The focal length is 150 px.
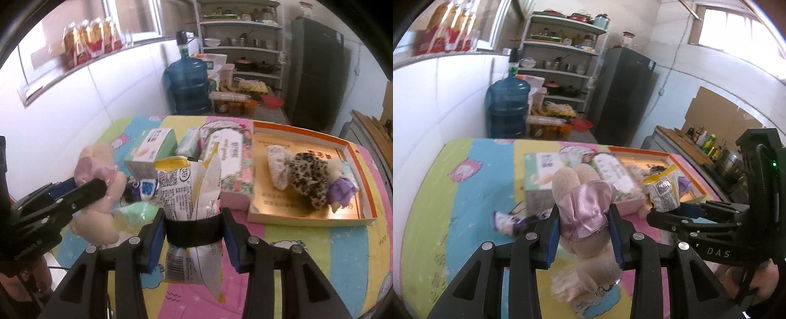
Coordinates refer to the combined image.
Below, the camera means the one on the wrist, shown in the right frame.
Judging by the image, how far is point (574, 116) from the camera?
4.684 ft

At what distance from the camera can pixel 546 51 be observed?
1572 millimetres

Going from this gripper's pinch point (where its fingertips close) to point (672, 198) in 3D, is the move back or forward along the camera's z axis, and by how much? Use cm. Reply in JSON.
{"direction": "forward", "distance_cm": 1.9}

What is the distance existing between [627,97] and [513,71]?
1.58m

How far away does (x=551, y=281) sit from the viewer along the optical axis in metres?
0.16

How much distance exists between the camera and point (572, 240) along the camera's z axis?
0.10 metres

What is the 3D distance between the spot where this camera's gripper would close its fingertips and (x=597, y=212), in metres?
0.03

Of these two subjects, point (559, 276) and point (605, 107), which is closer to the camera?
point (559, 276)

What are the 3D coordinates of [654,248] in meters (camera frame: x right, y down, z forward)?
(0.035, 0.041, 0.064)

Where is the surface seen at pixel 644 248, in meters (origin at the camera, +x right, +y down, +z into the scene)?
(0.029, 0.041, 0.065)

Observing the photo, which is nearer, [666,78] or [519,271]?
[519,271]

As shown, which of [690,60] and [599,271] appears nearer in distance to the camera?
[599,271]

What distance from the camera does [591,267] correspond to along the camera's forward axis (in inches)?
3.46

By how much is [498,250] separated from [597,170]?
240 mm

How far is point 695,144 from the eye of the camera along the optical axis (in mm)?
1301

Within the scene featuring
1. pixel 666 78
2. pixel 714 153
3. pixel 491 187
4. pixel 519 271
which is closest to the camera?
pixel 519 271

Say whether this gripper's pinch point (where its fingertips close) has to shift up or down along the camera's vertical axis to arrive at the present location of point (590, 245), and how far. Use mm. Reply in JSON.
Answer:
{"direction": "down", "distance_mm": 19}

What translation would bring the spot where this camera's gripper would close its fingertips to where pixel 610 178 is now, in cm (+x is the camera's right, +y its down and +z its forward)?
(4.2, -1.5, 14.2)

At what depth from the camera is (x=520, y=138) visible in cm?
94.7

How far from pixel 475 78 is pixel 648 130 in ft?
7.15

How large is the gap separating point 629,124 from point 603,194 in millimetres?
2274

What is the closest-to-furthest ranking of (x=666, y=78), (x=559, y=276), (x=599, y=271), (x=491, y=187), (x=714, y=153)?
(x=599, y=271)
(x=559, y=276)
(x=491, y=187)
(x=714, y=153)
(x=666, y=78)

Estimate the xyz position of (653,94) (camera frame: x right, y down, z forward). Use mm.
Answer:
(997, -1102, 1925)

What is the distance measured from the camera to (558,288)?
15.2 cm

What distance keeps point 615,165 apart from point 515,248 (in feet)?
0.88

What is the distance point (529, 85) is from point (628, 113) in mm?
1597

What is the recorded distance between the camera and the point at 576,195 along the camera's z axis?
103 millimetres
